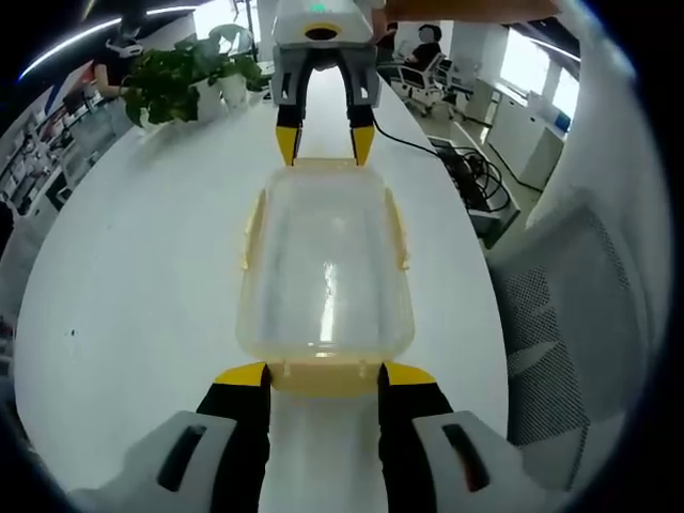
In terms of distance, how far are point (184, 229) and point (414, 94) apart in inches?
127.80

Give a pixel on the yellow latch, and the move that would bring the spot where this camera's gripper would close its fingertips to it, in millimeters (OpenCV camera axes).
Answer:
[324, 376], offset (-4, 12, -17)

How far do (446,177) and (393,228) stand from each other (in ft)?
0.56

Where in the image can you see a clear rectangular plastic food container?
(326, 274)

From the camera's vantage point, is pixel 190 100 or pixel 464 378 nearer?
pixel 464 378

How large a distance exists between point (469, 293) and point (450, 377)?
0.304ft

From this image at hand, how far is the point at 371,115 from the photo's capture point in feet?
0.59

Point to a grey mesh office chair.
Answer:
[566,310]

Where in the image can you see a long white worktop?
(139, 278)

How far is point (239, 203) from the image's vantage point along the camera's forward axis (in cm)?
28.4

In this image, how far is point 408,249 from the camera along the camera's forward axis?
23.8cm

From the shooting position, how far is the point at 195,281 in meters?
0.22

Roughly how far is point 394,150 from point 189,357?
0.42m

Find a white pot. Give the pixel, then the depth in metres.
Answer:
(208, 100), 0.398 metres

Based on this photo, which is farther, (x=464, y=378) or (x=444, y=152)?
(x=444, y=152)

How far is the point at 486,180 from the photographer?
0.42 metres

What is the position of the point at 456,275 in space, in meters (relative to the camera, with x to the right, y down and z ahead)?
(0.132, 0.018, 0.224)

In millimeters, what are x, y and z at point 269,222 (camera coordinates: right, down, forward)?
(-69, -37, 223)

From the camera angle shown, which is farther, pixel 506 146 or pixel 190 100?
pixel 506 146

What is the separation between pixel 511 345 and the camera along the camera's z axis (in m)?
0.19

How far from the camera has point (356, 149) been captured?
19.7 cm

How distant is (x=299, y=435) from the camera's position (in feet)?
0.47
